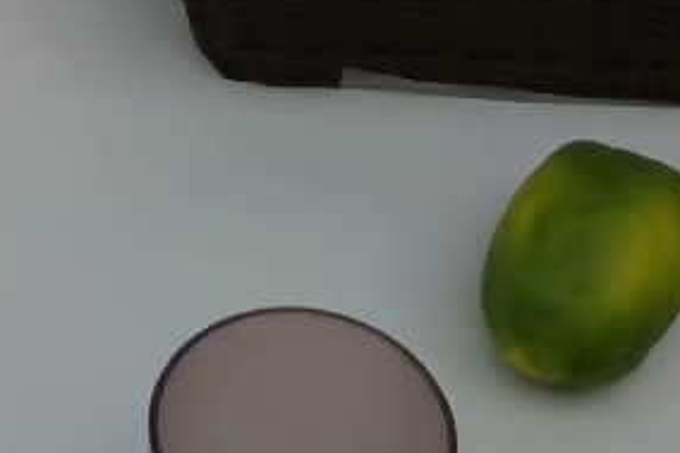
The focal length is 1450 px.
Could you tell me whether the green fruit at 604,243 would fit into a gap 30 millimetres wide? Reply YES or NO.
NO
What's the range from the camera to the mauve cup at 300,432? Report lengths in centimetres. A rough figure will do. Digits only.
37
